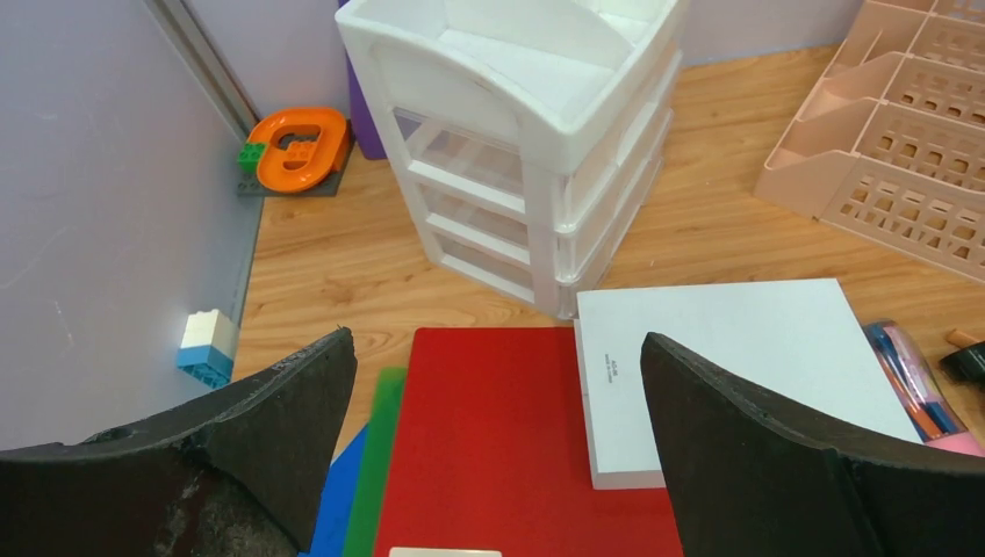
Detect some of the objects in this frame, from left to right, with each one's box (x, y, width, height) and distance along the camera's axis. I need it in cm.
- white and blue block: [177, 310, 62, 78]; 48.3 cm
- green toy brick: [237, 143, 30, 30]; 60.7 cm
- orange plastic toy: [247, 108, 104, 86]; 59.6 cm
- white plastic drawer unit: [337, 0, 351, 316]; 30.9 cm
- green folder: [343, 368, 64, 189]; 40.4 cm
- purple board: [346, 57, 40, 103]; 58.9 cm
- red folder: [374, 328, 309, 229]; 39.5 cm
- white plastic drawer unit: [434, 109, 239, 210]; 46.8 cm
- white box: [575, 278, 345, 212]; 38.8 cm
- beige plastic basket: [755, 0, 230, 282]; 48.8 cm

